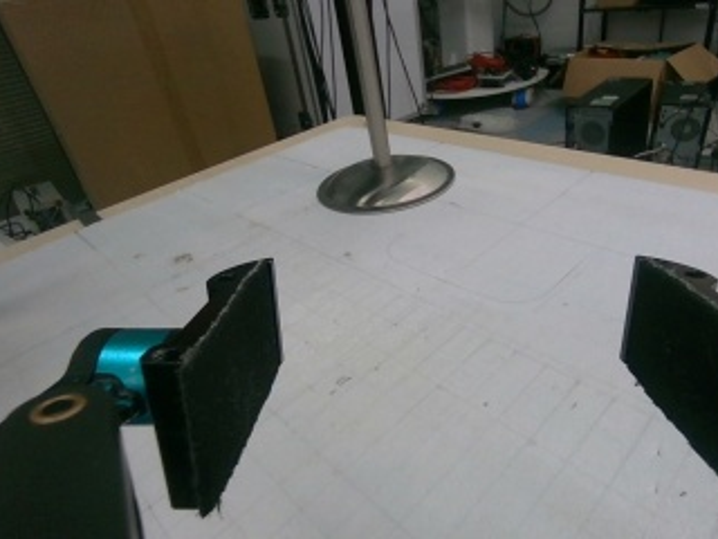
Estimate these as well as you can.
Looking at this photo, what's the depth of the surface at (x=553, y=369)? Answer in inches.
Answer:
10.4 inches, roughly.
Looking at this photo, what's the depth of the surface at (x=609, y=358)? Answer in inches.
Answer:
10.3 inches, roughly.
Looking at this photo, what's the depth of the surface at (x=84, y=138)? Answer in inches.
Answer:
64.1 inches, roughly.
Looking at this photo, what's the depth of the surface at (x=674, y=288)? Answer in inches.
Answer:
3.2 inches, roughly.
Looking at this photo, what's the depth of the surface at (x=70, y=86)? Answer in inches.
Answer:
61.5 inches, roughly.
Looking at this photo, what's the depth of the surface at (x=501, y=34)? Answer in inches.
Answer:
136.6 inches, roughly.
